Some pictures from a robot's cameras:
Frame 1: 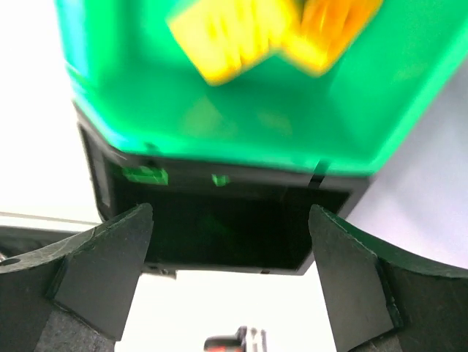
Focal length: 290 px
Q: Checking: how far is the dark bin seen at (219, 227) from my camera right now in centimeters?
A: 25.5
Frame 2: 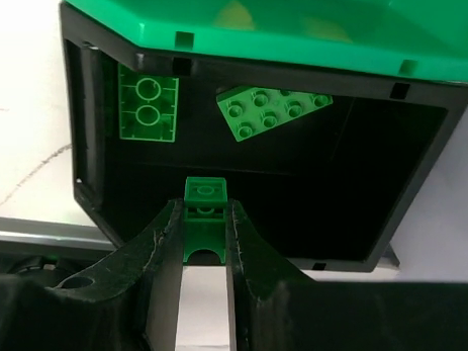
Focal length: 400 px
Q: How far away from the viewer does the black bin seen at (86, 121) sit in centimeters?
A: 20.6
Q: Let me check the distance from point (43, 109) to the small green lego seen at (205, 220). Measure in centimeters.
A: 15.3
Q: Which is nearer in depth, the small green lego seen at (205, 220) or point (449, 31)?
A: small green lego seen at (205, 220)
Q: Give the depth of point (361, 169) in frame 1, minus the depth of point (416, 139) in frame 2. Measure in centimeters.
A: -3.4
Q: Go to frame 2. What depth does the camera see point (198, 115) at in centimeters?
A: 24.4
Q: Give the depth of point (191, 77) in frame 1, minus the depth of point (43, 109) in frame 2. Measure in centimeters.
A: -5.2
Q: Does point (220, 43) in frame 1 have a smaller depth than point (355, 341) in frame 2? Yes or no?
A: no
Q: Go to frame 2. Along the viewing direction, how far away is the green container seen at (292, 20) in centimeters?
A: 16.1
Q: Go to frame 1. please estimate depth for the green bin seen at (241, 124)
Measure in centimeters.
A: 15.7
